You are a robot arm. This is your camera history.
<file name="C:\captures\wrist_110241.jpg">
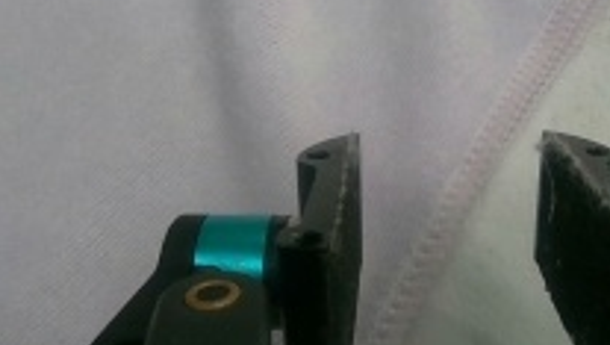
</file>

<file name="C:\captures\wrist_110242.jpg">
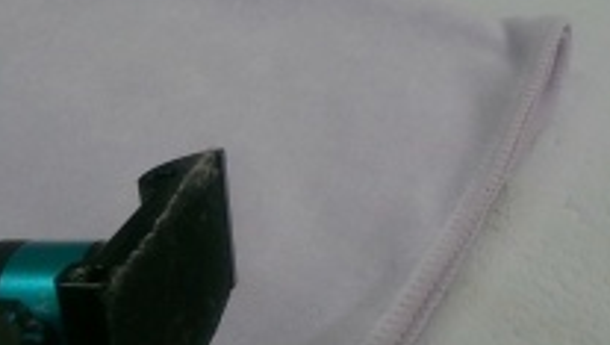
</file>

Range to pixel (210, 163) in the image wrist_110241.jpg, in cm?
14.1
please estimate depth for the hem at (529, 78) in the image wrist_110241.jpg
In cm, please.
14.0
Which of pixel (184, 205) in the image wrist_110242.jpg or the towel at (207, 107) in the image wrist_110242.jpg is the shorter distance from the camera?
pixel (184, 205) in the image wrist_110242.jpg
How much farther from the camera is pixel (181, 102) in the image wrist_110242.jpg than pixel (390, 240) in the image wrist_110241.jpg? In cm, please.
11.8
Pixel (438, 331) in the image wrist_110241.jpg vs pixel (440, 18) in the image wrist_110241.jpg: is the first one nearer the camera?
yep
